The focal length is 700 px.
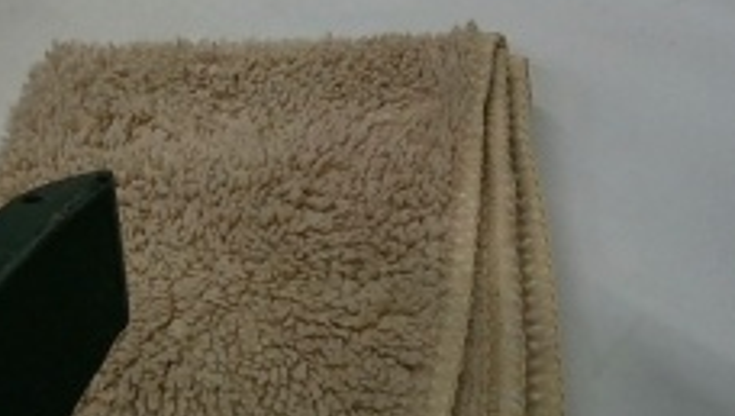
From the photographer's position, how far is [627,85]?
0.159m

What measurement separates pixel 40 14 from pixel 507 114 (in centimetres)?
16.1

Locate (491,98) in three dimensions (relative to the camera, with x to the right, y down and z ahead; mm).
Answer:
(26, -23, 146)

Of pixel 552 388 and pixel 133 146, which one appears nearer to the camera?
pixel 552 388

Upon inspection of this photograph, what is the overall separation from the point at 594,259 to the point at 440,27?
0.075 metres

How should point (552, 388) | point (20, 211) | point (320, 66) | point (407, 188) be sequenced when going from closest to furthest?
point (20, 211) → point (552, 388) → point (407, 188) → point (320, 66)

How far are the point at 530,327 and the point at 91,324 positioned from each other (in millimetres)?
75

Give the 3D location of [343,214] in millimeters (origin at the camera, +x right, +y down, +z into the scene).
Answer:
(-5, 1, 141)

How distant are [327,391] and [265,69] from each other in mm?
81

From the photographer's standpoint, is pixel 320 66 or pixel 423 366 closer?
pixel 423 366

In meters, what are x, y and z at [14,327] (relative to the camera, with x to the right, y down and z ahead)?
(-0.033, 0.011, 0.068)

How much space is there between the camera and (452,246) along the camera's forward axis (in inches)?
5.14

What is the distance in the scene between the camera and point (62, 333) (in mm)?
76

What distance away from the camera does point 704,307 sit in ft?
0.428

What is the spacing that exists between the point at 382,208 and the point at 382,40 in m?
0.046

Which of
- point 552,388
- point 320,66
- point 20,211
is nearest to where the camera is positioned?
point 20,211

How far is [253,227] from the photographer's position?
0.478 ft

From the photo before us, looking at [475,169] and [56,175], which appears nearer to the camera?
[475,169]

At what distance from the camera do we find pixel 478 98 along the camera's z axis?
5.65 inches

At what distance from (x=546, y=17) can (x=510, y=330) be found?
3.49 inches

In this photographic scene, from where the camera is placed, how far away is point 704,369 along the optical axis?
0.125 meters

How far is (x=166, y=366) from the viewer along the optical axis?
0.117 m

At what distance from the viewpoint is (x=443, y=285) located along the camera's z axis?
0.419ft
